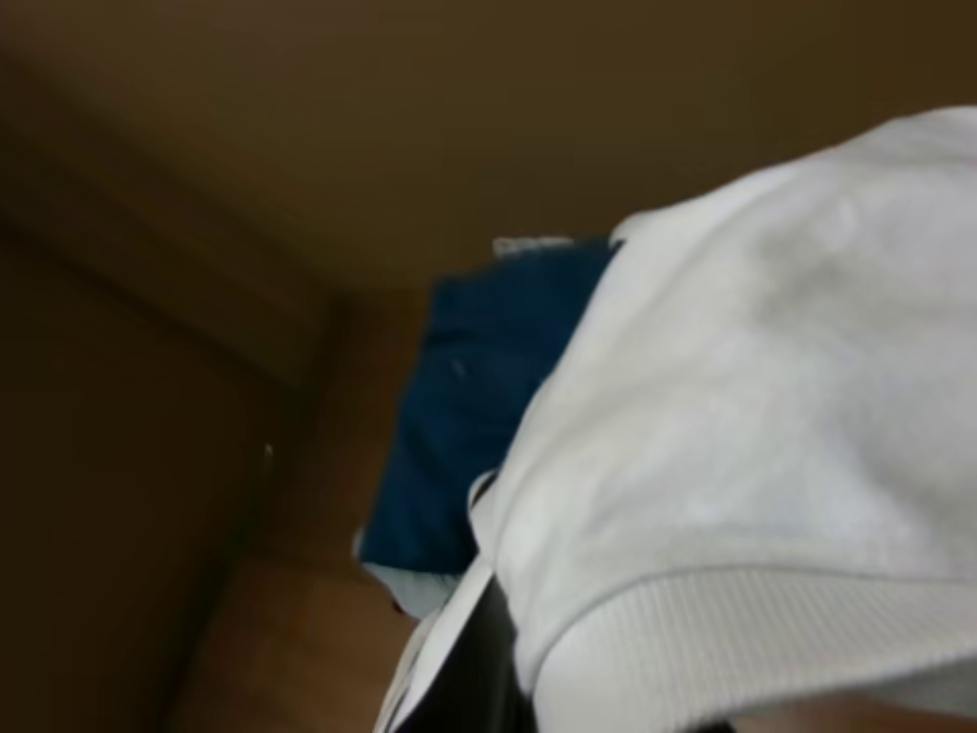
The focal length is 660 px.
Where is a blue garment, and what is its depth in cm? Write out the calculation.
Position in the image: (475, 430)
Opposite edges: (387, 566), (535, 249)
Size in the image = sqrt((535 - 387)^2 + (566 - 249)^2) = 350 px
Real size: about 22.2 cm
Depth = focal length * real size / size in the image = 660 * 22.2 / 350 = 41.9 cm
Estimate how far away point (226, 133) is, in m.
0.489
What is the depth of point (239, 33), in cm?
38.4
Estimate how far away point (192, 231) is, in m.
0.590
